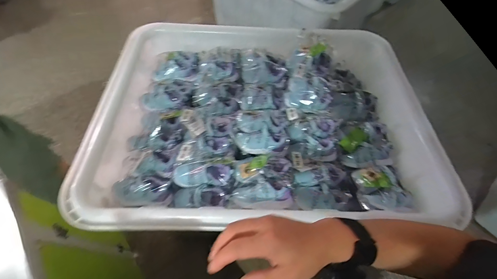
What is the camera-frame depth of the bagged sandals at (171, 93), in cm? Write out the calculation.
Edge pixels: (140, 99), (193, 91)
Actual span across the line of sight ≈ 19.1 cm
Span in the image = √((193 - 140)² + (99 - 91)²) = 54 px
Focal length ≈ 230 px
Distance from the camera = focal length × actual span / span in the image = 230 × 19.1 / 54 = 81.4 cm
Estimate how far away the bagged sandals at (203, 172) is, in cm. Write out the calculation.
Edge pixels: (172, 174), (234, 171)
Actual span across the line of sight ≈ 17.1 cm
Span in the image = √((234 - 172)² + (174 - 171)²) = 62 px
Distance from the camera = focal length × actual span / span in the image = 230 × 17.1 / 62 = 63.4 cm
